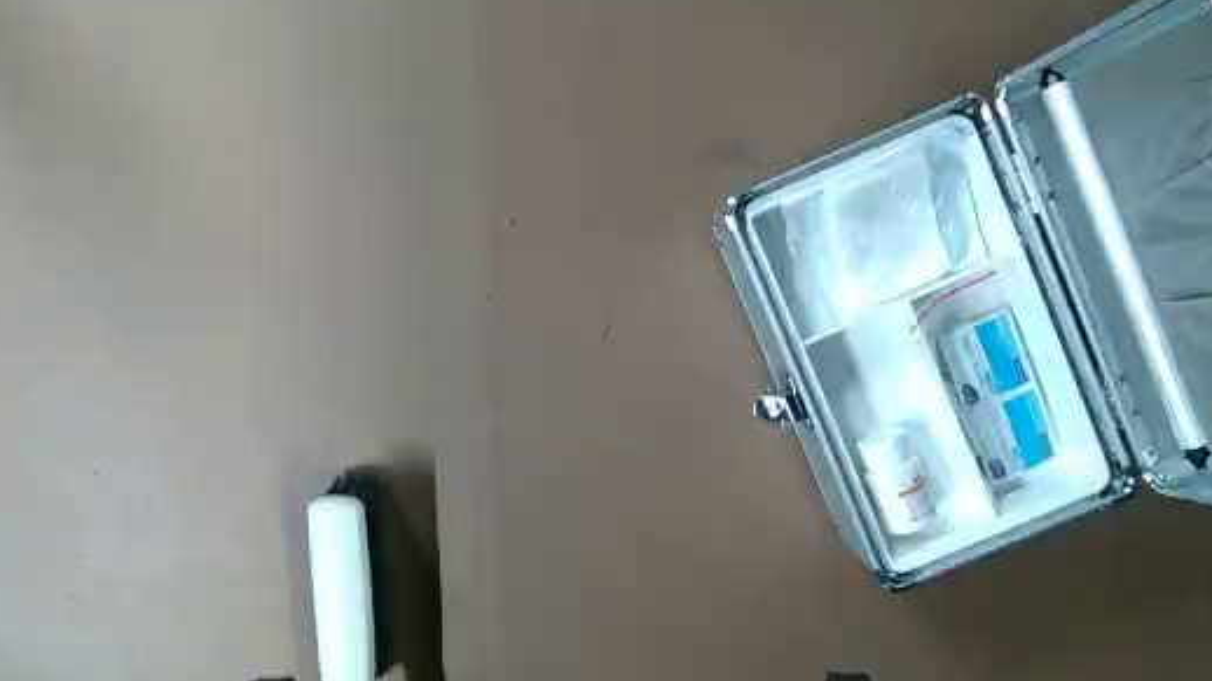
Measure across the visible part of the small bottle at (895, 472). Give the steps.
Actual span: about 6.0 cm
Endpoints: (879, 433), (918, 529)
Span in the image = sqrt((918 - 879)^2 + (529 - 433)^2) = 104 px
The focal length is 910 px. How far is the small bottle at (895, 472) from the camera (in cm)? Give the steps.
Distance from the camera = focal length * actual span / span in the image = 910 * 6.0 / 104 = 52.5 cm
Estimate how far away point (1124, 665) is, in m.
0.64
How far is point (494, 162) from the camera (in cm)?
62.9
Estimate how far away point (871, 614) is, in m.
0.65
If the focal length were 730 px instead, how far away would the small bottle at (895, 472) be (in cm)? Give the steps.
Distance from the camera = focal length * actual span / span in the image = 730 * 6.0 / 104 = 42.1 cm
